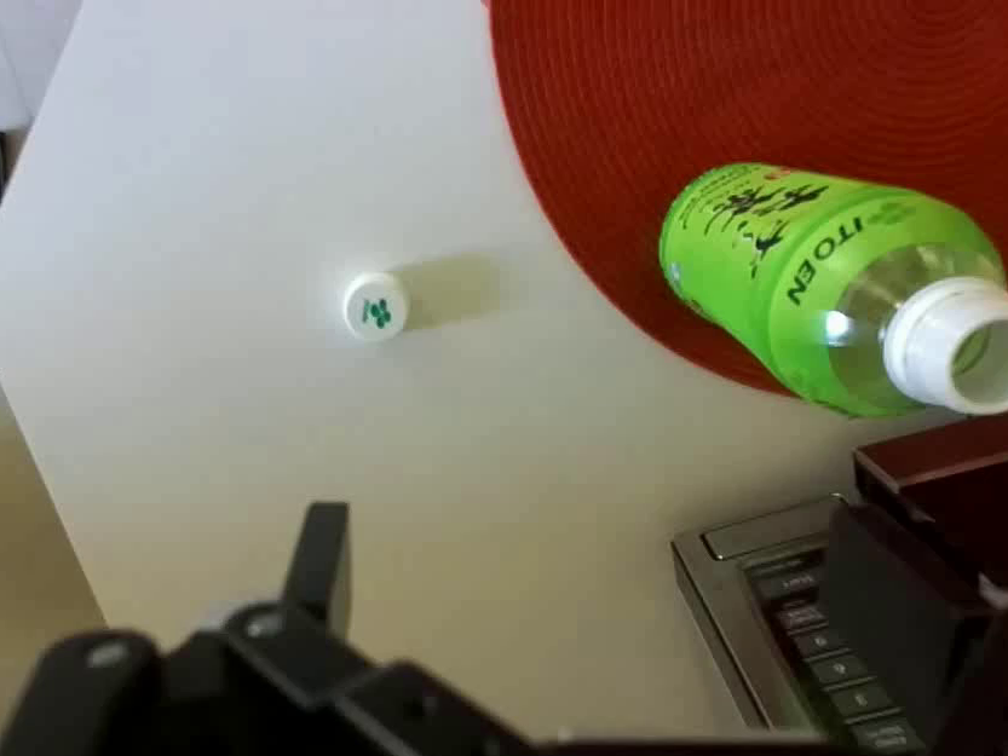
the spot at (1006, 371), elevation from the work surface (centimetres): 20.2
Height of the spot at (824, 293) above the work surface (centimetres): 16.5
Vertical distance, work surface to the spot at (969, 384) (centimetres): 20.1
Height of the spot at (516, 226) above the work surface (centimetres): 0.0
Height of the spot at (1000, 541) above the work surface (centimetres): 8.8
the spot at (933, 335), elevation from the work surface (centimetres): 20.1
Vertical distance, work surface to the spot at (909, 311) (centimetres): 19.0
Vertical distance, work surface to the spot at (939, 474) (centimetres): 4.6
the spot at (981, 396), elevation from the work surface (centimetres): 20.3
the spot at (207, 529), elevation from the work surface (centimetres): 0.0
